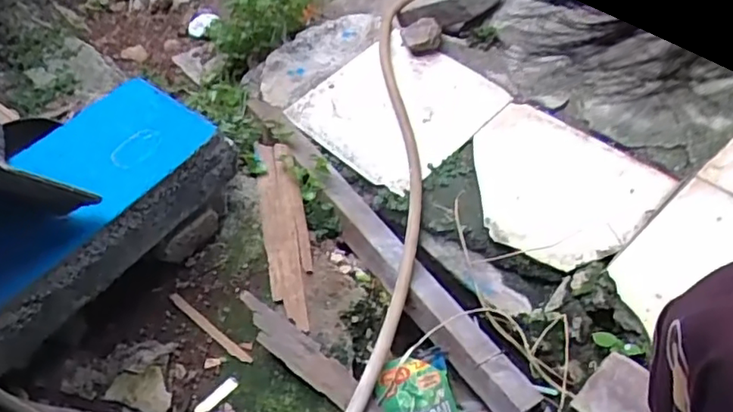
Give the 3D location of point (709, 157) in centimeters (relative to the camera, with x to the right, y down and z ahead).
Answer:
(49.3, -6.9, 86.6)

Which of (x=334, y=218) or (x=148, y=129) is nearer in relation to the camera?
(x=148, y=129)

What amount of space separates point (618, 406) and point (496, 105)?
20.63 inches

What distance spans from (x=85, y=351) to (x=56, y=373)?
4.0 cm

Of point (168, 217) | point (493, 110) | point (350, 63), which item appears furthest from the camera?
point (350, 63)

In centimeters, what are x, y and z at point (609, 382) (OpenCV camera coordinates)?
(27.3, 19.8, 67.8)

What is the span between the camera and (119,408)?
0.701 meters

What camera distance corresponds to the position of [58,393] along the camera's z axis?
71.7cm

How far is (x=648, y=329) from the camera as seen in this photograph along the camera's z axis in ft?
2.357

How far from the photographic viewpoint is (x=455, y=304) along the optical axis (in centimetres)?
83.8

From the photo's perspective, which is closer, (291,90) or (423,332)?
(423,332)

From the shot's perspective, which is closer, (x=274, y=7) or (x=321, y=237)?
(x=321, y=237)

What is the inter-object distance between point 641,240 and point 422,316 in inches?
12.00

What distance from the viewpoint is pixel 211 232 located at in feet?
2.736

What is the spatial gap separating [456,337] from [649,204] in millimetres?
329

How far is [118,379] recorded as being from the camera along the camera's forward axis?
728 mm

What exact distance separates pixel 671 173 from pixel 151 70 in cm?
95.8

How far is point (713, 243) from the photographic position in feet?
2.520

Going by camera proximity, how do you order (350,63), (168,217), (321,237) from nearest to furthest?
(168,217)
(321,237)
(350,63)

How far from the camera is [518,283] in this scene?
82.7 cm

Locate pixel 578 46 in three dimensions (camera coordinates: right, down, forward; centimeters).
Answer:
(36.1, -27.2, 102.8)

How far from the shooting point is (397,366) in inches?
29.82

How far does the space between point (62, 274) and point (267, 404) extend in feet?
0.909
